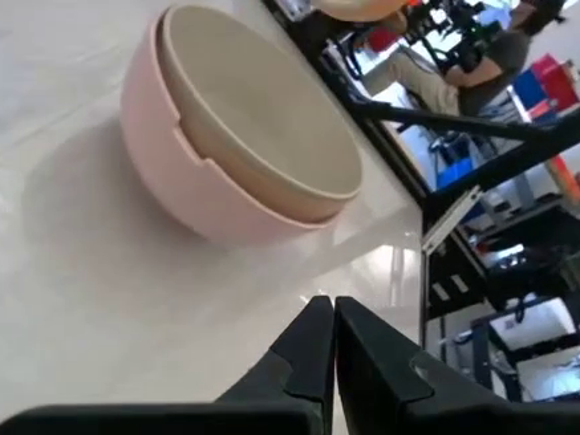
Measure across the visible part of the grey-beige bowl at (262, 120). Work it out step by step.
Physical size ≈ 16.0 cm
Edges: (160, 38), (357, 192)
Size in the image = √((357 − 160)² + (192 − 38)²) = 250 px
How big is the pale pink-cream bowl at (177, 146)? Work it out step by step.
Physical size ≈ 15.5 cm
Edges: (129, 70), (346, 206)
Size in the image = √((346 − 129)² + (206 − 70)²) = 256 px
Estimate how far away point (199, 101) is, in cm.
22.4
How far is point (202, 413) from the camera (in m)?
0.035
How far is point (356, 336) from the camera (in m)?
0.082
